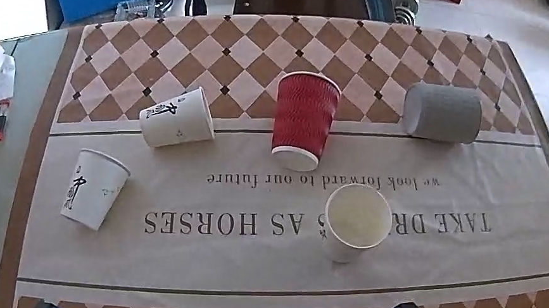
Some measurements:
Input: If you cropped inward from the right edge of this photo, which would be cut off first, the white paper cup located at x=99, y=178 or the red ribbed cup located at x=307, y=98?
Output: The red ribbed cup
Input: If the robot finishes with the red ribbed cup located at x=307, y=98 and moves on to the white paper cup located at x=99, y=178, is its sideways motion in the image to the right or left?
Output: Left
